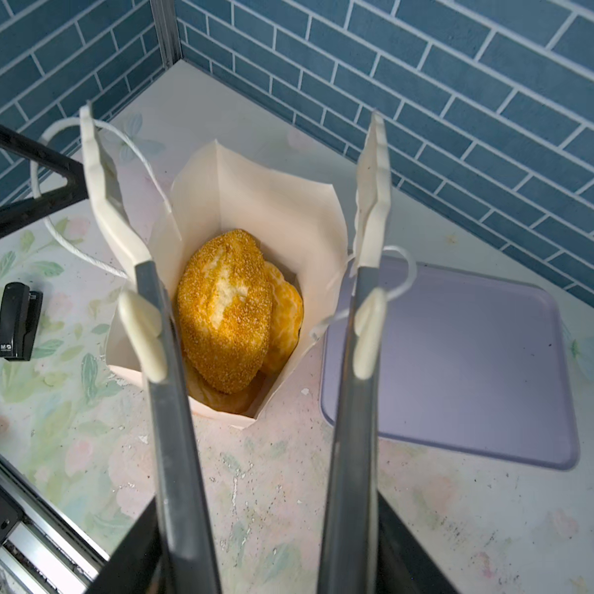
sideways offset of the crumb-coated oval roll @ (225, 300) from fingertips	Left 1.2 inches
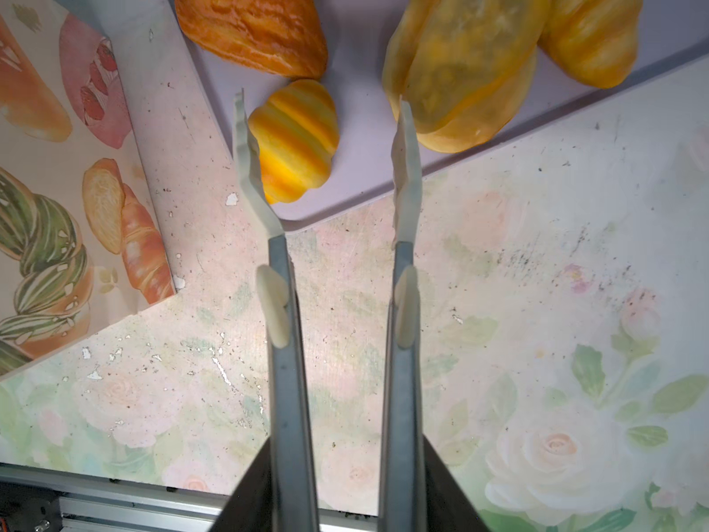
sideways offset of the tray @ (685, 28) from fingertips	Right 9.8 inches
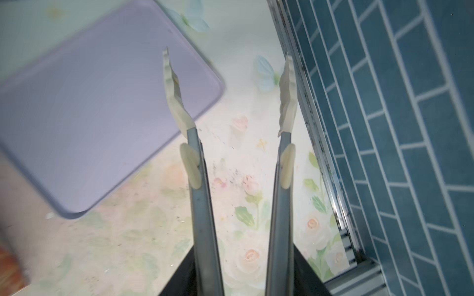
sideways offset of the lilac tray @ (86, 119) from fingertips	Left 11.6 inches
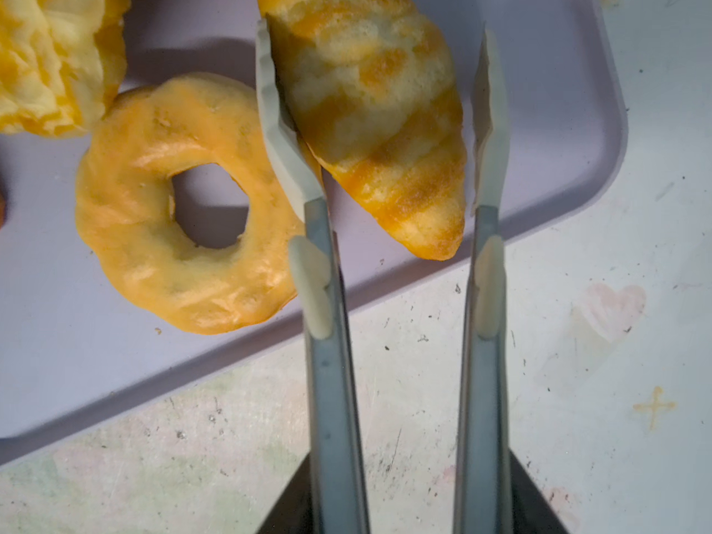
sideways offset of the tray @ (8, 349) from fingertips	Left 7.8 inches
